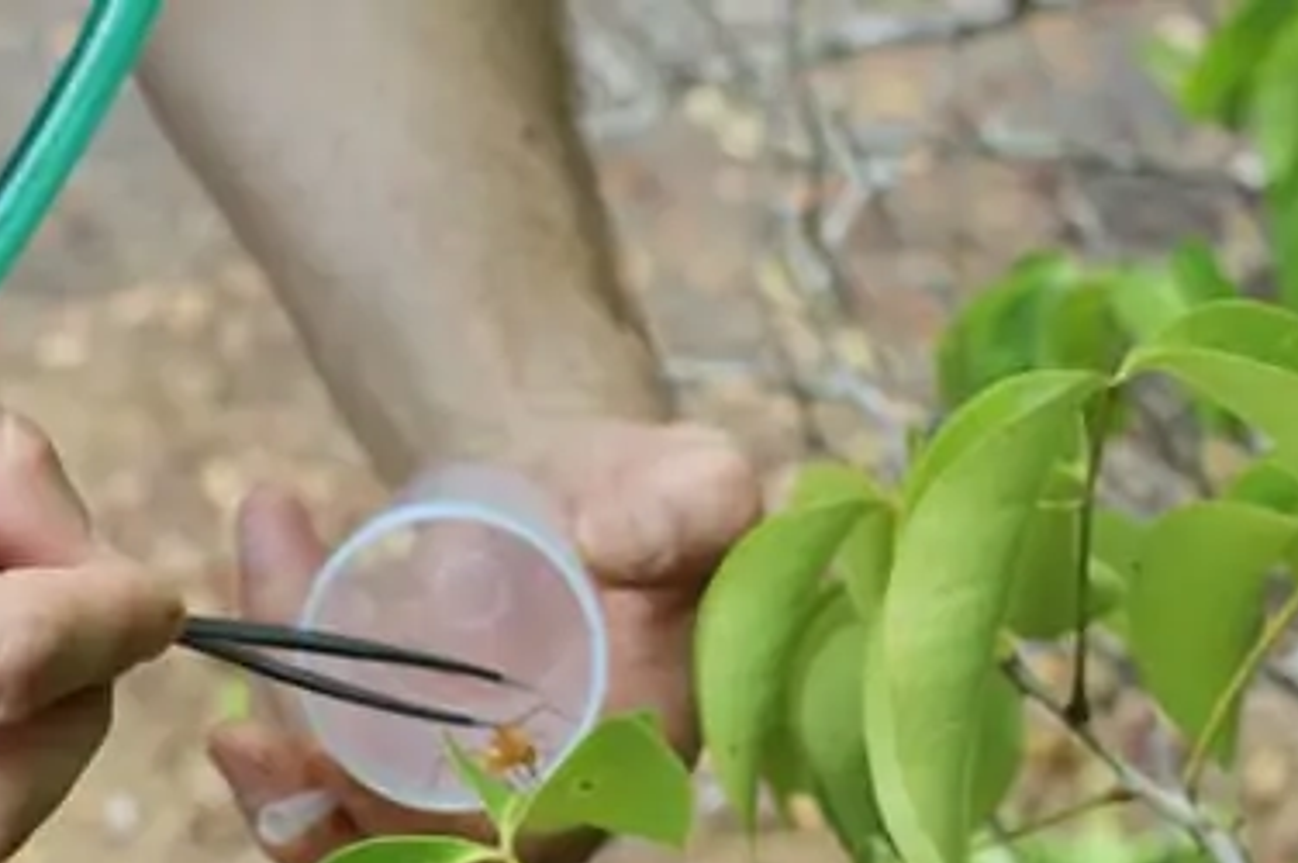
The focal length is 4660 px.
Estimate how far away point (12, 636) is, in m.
0.706
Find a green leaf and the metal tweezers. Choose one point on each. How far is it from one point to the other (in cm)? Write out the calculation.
Green leaf: pixel (961, 595), depth: about 65.2 cm
Metal tweezers: pixel (336, 647), depth: about 77.7 cm
Offset in the image plane: about 8.9 cm
Depth offset = 77.7 - 65.2 = 12.5 cm
Straight-line distance = sqrt(offset in the image plane^2 + depth offset^2) = sqrt(8.9^2 + 12.5^2) = 15.3 cm
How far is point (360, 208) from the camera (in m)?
0.966
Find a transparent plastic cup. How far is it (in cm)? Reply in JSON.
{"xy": [460, 609], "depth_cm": 88.7}
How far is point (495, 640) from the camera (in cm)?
87.9
